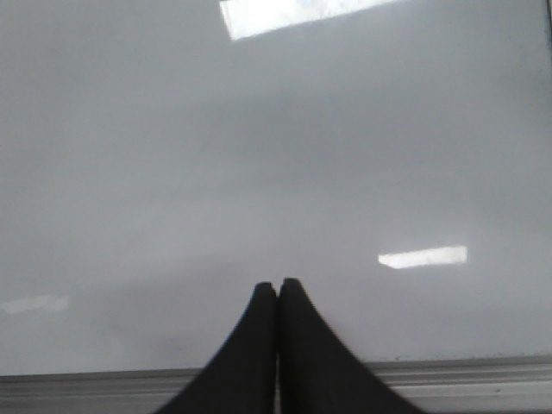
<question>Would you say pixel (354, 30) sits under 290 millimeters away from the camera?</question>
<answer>yes</answer>
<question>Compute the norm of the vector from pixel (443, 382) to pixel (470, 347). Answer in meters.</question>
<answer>approximately 0.016 meters</answer>
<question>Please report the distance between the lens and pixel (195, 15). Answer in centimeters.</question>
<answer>approximately 17.0 centimeters</answer>
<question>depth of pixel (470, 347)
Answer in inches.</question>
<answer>approximately 6.0 inches</answer>
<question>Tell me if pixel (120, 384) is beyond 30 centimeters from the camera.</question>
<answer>no</answer>
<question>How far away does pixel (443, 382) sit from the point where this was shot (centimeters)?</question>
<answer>approximately 15.2 centimeters</answer>
